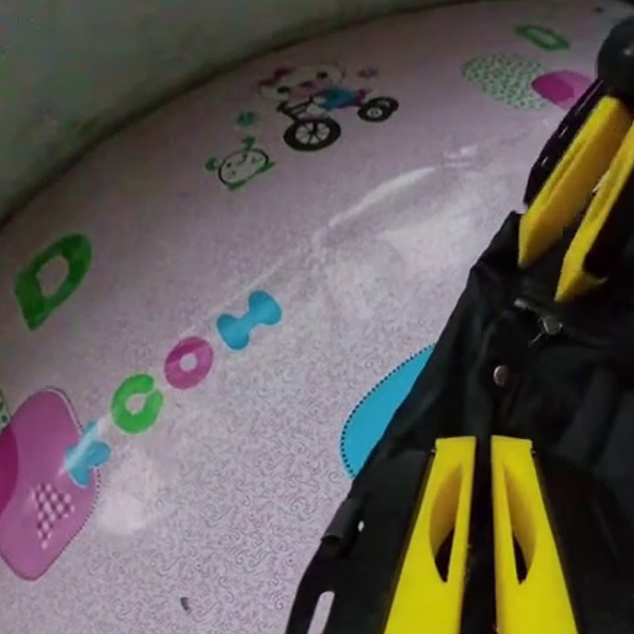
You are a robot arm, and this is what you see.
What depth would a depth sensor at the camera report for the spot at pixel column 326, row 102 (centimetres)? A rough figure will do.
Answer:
34 centimeters
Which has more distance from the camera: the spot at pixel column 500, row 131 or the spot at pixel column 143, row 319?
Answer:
the spot at pixel column 500, row 131
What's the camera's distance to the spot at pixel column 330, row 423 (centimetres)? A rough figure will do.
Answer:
21 centimeters
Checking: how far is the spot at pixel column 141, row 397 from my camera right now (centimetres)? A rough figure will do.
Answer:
24 centimeters
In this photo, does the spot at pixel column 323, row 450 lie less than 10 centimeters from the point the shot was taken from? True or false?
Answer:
false
